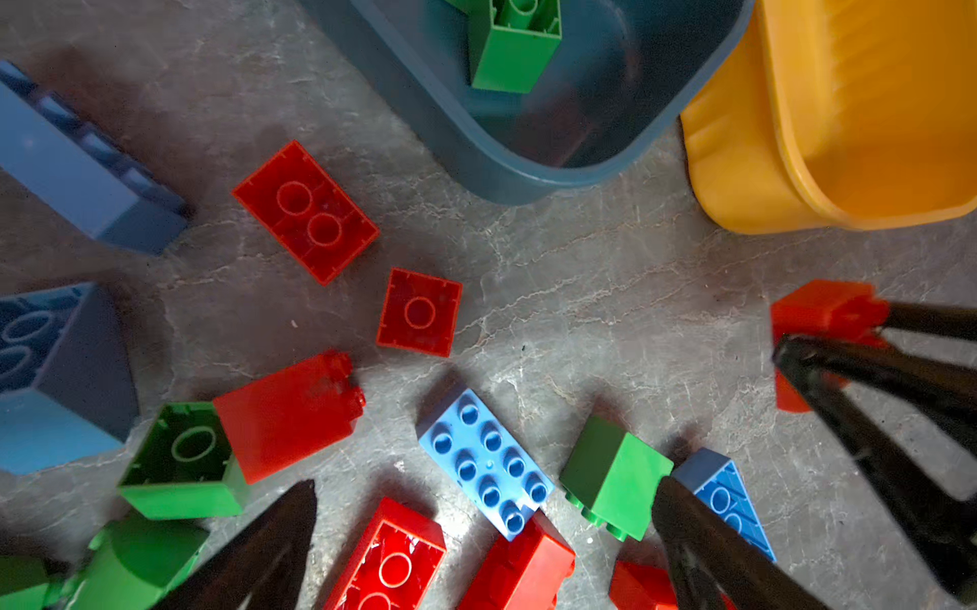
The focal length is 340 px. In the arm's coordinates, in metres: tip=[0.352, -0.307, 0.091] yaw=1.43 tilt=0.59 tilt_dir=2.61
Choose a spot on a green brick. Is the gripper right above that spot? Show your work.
Green brick: pixel (615, 471)
Going straight down, the gripper lands at: (448, 437)
Offset right in the image ~ 0.077 m
Offset up in the image ~ -0.018 m
Image right, in the arm's axes = (cos(yaw), sin(yaw)) = (cos(1.43), sin(1.43)) = (0.140, 0.990)
Image up, in the arm's axes = (-sin(yaw), cos(yaw)) = (-0.990, 0.140)
Move = offset right * image right + offset up * image up = 0.077 * (0.140, 0.990) + (-0.018) * (-0.990, 0.140) = (0.029, 0.074) m
Target = tip + move = (0.352, -0.307) + (0.029, 0.074) = (0.381, -0.233) m
Length of the move = sqrt(0.029**2 + 0.074**2) = 0.079 m
Lined up (within 0.02 m)? 0.079 >= 0.02, so no
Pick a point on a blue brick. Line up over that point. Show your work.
Blue brick: pixel (473, 448)
Going straight down, the gripper lands at: (448, 437)
Offset right in the image ~ 0.012 m
Offset up in the image ~ -0.005 m
Image right, in the arm's axes = (cos(yaw), sin(yaw)) = (cos(1.43), sin(1.43)) = (0.140, 0.990)
Image up, in the arm's axes = (-sin(yaw), cos(yaw)) = (-0.990, 0.140)
Move = offset right * image right + offset up * image up = 0.012 * (0.140, 0.990) + (-0.005) * (-0.990, 0.140) = (0.007, 0.011) m
Target = tip + move = (0.352, -0.307) + (0.007, 0.011) = (0.359, -0.296) m
Length of the move = sqrt(0.007**2 + 0.011**2) = 0.013 m
Already lined up (within 0.02 m)? 0.013 < 0.02, so yes
